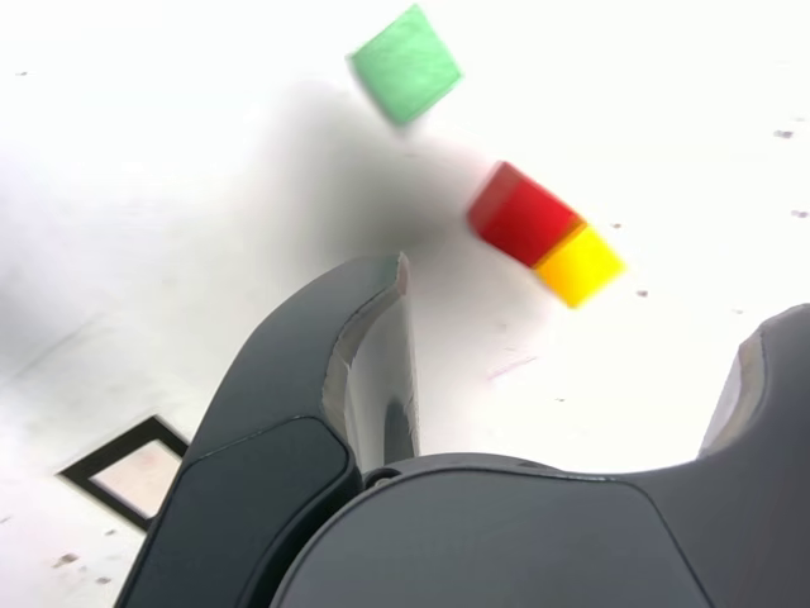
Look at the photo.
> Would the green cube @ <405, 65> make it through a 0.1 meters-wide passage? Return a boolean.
True
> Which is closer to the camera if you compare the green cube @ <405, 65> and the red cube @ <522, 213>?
green cube
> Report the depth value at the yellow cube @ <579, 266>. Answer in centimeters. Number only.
28.0
